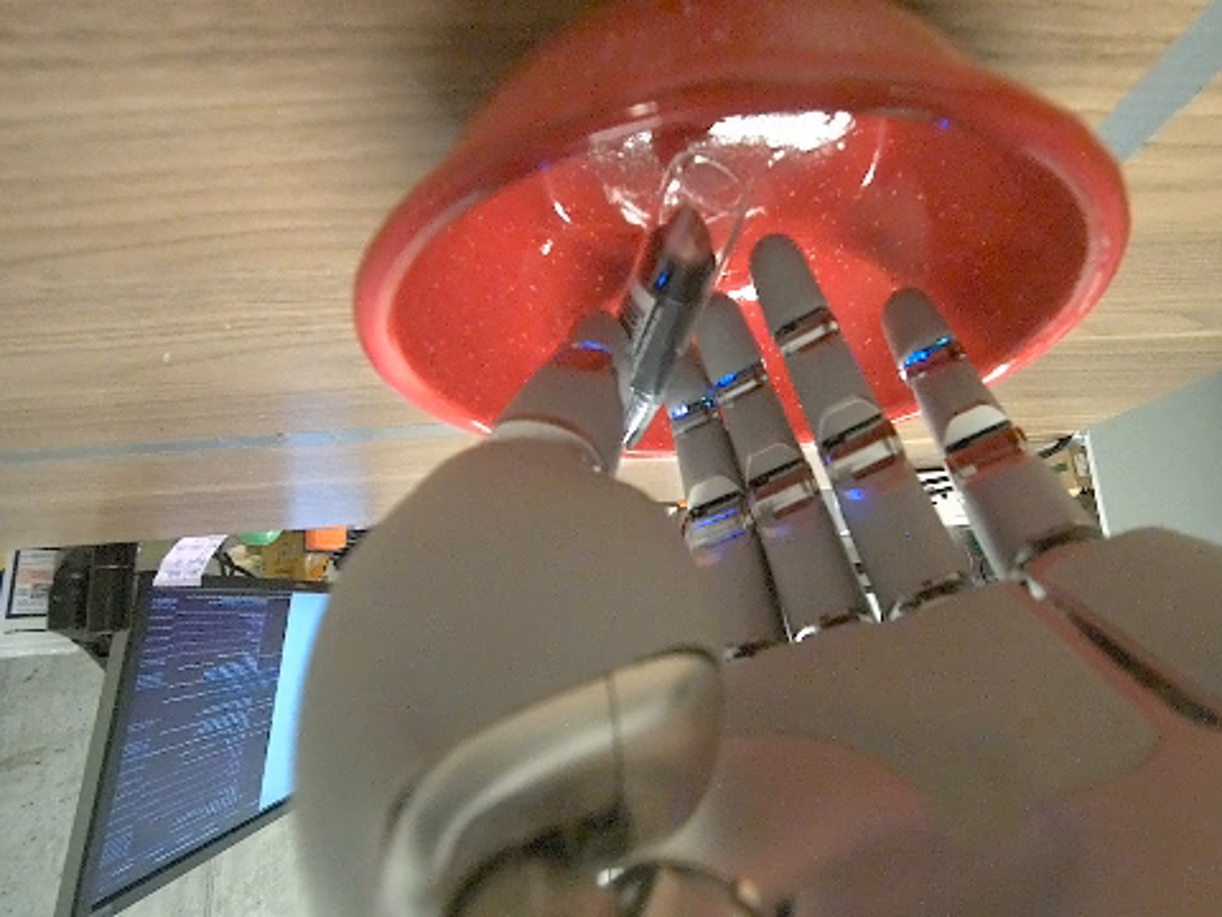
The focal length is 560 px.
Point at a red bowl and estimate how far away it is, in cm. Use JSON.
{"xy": [938, 187], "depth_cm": 14.4}
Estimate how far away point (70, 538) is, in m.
0.517
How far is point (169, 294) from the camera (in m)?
0.185
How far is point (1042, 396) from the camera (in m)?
0.365
